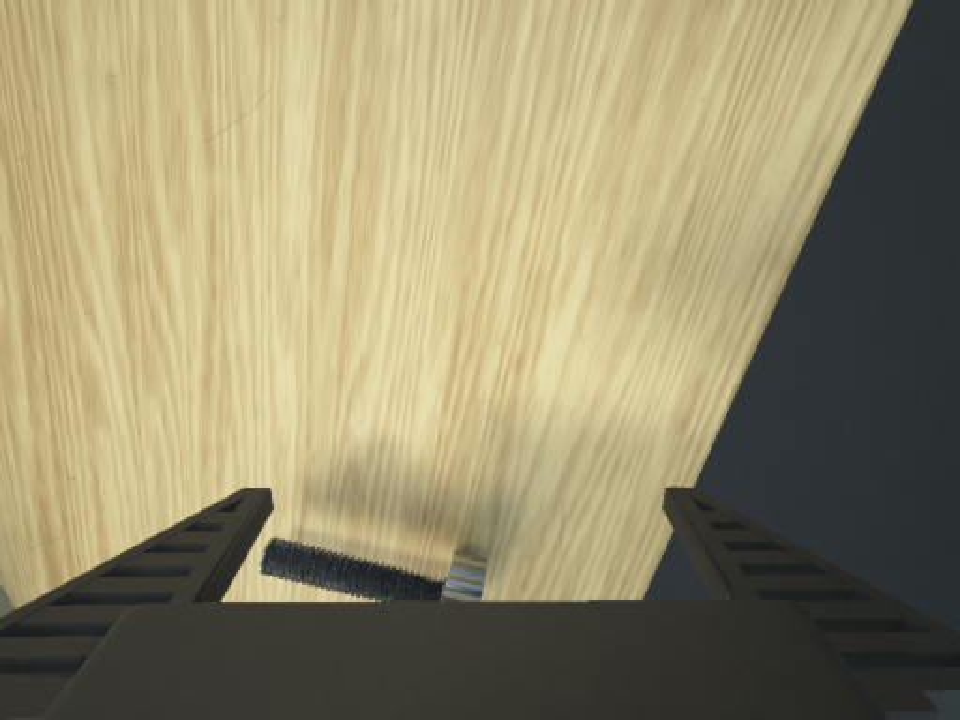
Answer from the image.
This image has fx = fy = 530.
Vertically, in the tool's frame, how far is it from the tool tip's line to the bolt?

Down by 54 millimetres.

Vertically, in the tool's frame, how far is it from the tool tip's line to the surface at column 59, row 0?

Up by 100 millimetres.

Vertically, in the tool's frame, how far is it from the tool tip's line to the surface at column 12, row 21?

Up by 96 millimetres.

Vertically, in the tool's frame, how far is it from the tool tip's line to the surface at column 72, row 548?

Down by 72 millimetres.

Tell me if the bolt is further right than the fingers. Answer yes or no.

No.

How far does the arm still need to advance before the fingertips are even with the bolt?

37 millimetres.

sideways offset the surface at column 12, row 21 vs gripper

Left by 110 millimetres.

